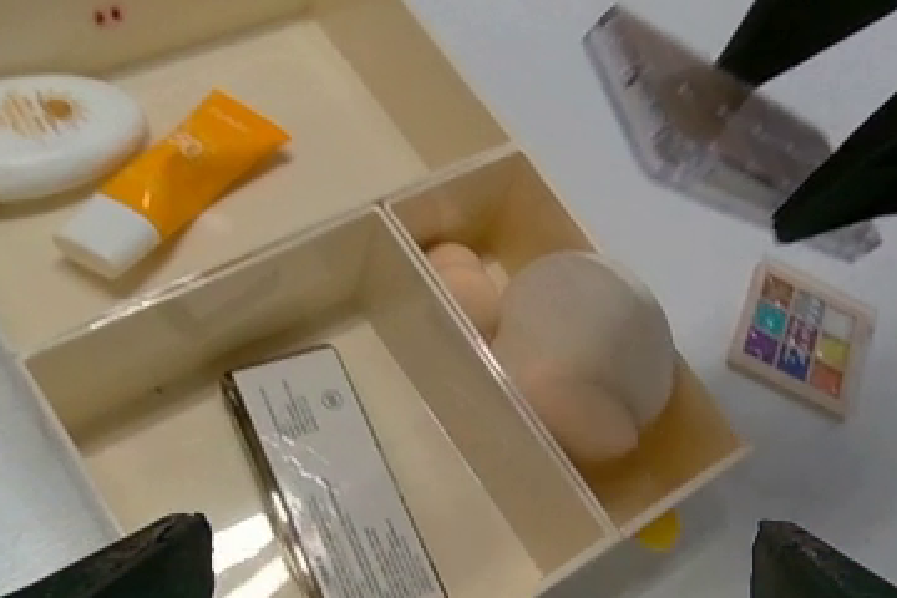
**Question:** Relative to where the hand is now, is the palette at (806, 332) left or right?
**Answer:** Right.

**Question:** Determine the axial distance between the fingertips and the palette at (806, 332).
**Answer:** ~0.286 m.

